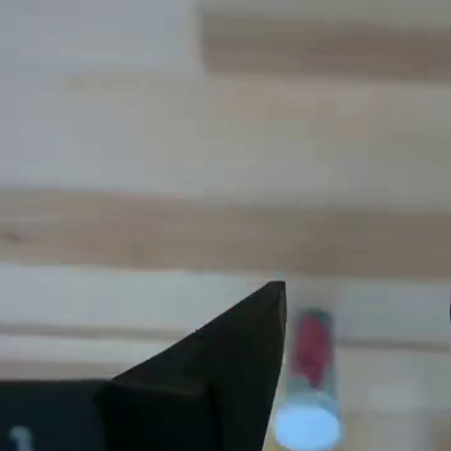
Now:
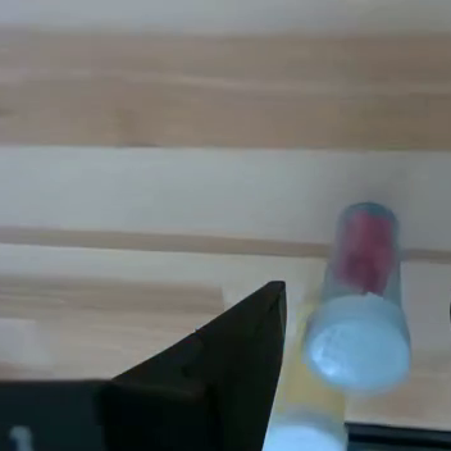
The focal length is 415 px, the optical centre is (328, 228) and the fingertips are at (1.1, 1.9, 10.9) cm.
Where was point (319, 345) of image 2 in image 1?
[281, 420]
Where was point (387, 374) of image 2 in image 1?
[326, 444]
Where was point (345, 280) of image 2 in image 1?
[297, 374]
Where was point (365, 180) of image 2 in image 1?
[312, 292]
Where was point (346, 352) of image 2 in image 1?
[298, 427]
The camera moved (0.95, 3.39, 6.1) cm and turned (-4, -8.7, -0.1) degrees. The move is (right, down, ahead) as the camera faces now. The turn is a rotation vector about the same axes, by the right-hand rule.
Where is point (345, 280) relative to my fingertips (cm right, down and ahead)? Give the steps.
In image 1: (297, 374)
Lens distortion: small
With the camera's turn undone = (297, 374) rotated by (4, 8.7, 0.1) degrees = (360, 342)
Disparity in y = 342 - 280 = 62 px
Pixels from centre = 342 - 228 = 114 px
Depth = (focal length × move down - pixels from centre × move ahead) / disparity = (415 × 3.39 - 114 × 6.1) / 62 = (1406.85 - 695.4) / 62 = 711.45 / 62 = 11.5 cm
Right of the camera = (x - centre x) × depth / focal length = (345 - 328) × 11.5 / 415 = 0.5 cm
Down from the camera = (y - centre y) × depth / focal length = (280 - 228) × 11.5 / 415 = 1.4 cm
From the fingertips = (right, down, depth) - fingertips = (0.5, 1.4, 11.5) - (1.1, 1.9, 10.9) = (-0.6, -0.5, 0.6) cm
Is that point where the fingertips would close? maybe
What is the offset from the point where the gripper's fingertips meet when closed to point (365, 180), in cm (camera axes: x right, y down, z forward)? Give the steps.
In image 1: (312, 292)
Lens distortion: small
With the camera's turn undone = (312, 292) rotated by (4, 8.7, 0.1) degrees = (375, 263)
Disparity in y = 263 - 180 = 83 px
Pixels from centre = 263 - 228 = 35 px
Depth = (focal length × move down - pixels from centre × move ahead) / disparity = (415 × 3.39 - 35 × 6.1) / 83 = (1406.85 - 213.5) / 83 = 1193.35 / 83 = 14.4 cm
Right of the camera = (x - centre x) × depth / focal length = (365 - 328) × 14.4 / 415 = 1.3 cm
Down from the camera = (y - centre y) × depth / focal length = (180 - 228) × 14.4 / 415 = -1.7 cm
From the fingertips = (right, down, depth) - fingertips = (1.3, -1.7, 14.4) - (1.1, 1.9, 10.9) = (0.2, -3.6, 3.5) cm
Is that point where the fingertips would close? no
